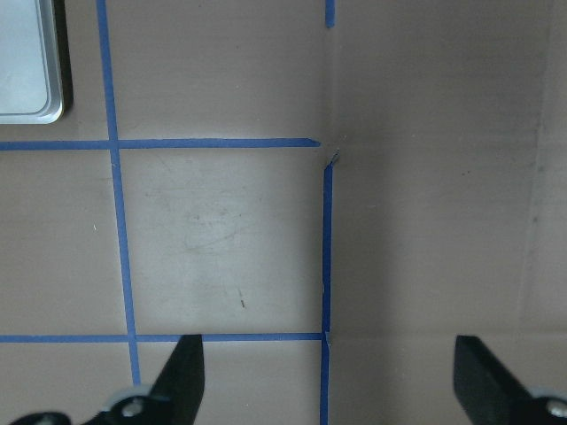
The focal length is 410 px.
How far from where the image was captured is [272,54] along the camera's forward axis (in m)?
0.443

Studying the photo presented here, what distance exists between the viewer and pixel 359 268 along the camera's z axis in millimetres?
492

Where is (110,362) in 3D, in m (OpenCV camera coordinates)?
(-0.218, 0.184, 0.509)

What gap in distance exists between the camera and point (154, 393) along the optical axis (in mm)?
113

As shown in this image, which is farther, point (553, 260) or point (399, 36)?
point (553, 260)

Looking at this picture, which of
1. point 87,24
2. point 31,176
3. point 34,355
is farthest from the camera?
point 34,355

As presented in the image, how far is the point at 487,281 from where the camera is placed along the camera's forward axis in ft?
1.628

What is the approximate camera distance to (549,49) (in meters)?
0.446

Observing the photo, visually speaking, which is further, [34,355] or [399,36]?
[34,355]

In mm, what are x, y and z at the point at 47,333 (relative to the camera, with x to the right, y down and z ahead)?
(-291, 146, 500)

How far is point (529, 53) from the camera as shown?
1.466 ft

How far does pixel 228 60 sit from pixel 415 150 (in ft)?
0.755

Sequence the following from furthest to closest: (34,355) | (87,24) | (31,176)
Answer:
1. (34,355)
2. (31,176)
3. (87,24)

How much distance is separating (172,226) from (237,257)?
0.084 meters

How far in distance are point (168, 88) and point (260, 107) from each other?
0.332 ft

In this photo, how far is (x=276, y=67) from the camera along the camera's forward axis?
44.6 centimetres

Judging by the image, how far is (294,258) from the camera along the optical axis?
48.8 cm

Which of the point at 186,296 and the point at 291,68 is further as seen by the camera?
the point at 186,296

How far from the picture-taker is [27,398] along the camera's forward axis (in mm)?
517

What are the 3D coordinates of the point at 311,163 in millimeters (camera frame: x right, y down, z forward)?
(29, -58, 467)

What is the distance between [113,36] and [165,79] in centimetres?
6.8

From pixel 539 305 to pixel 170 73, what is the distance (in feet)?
1.688

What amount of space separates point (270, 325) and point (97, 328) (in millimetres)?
210
